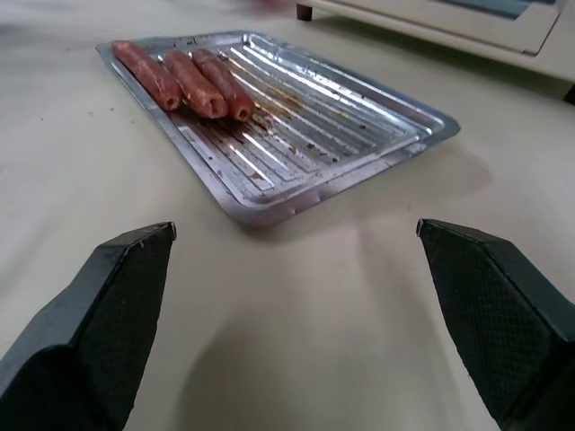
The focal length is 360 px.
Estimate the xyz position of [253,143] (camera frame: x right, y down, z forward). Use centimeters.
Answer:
(-1.4, -3.8, 18.4)

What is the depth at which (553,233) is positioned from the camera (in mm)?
149

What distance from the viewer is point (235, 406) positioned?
89mm

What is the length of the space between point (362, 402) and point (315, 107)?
0.173 metres

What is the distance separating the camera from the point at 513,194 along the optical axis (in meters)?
0.169

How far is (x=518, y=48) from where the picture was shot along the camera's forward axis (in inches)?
10.06

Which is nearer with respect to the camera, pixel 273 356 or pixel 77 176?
pixel 273 356

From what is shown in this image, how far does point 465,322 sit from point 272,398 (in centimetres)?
5.1

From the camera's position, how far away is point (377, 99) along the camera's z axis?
0.219 m

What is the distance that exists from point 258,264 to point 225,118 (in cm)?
10.8

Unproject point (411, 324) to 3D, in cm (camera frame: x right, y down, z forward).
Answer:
(4.1, 3.4, 11.0)

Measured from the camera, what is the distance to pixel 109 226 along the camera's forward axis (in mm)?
135

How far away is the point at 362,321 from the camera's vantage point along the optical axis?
0.363 ft

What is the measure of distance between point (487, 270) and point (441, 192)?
10.5cm

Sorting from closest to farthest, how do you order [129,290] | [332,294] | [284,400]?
1. [129,290]
2. [284,400]
3. [332,294]

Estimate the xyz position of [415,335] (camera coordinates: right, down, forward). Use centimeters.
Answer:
(4.2, 3.7, 10.8)

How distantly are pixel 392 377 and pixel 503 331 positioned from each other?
0.135 feet

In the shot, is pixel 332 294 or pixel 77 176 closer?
pixel 332 294

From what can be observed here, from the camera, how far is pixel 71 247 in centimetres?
12.7

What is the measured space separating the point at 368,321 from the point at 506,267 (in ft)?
0.170

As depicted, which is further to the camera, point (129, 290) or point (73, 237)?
point (73, 237)

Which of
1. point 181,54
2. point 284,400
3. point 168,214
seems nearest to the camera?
point 284,400

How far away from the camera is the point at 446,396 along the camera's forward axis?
0.094 metres
